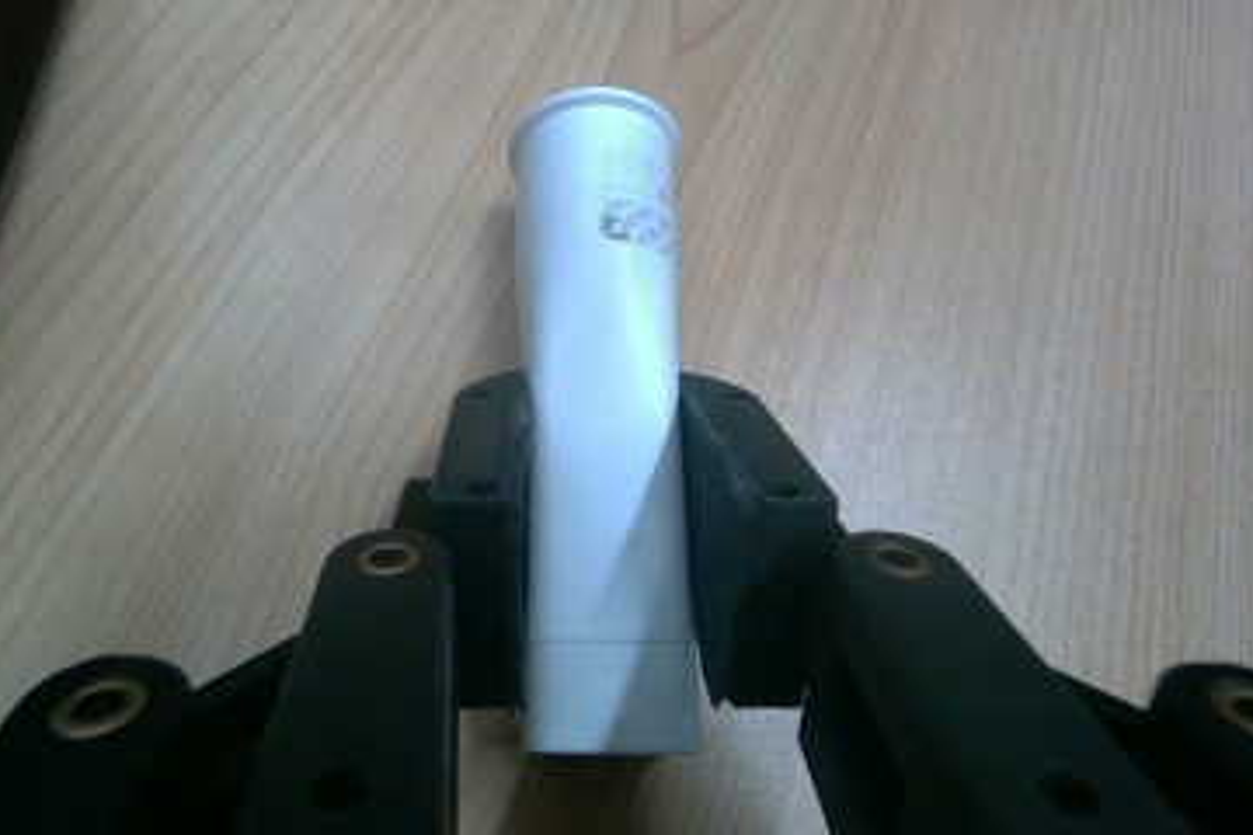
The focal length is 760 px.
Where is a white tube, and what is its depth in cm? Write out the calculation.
Location: (603, 433)
Opposite edges: (599, 88), (612, 752)
Apparent span = √((612 - 599)² + (752 - 88)²) = 664 px
True span ≈ 8.0 cm
Distance from the camera = focal length · true span / apparent span = 760 · 8.0 / 664 = 9.2 cm
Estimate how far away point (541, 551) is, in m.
0.085
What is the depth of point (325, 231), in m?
0.127
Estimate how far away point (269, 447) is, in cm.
11.2
